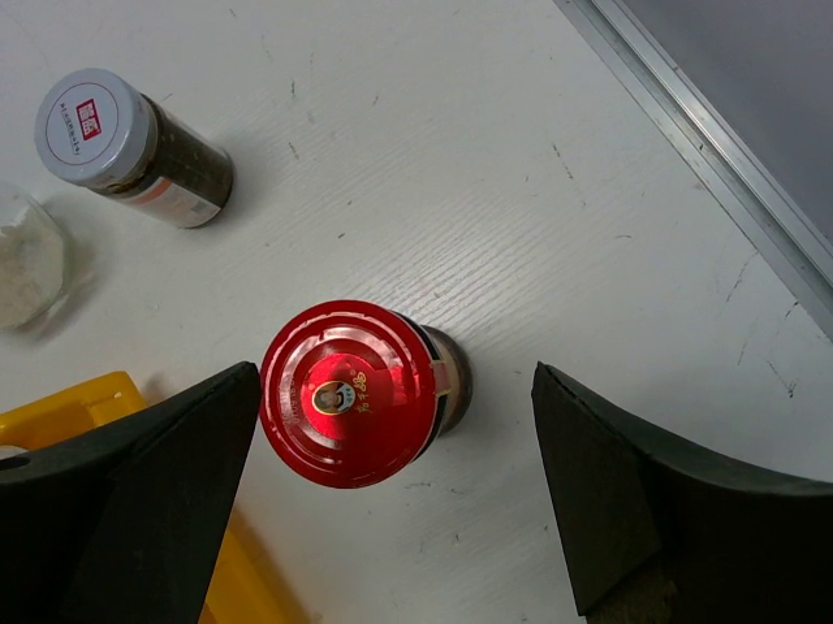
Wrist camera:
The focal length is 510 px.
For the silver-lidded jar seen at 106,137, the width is 0.057 m.
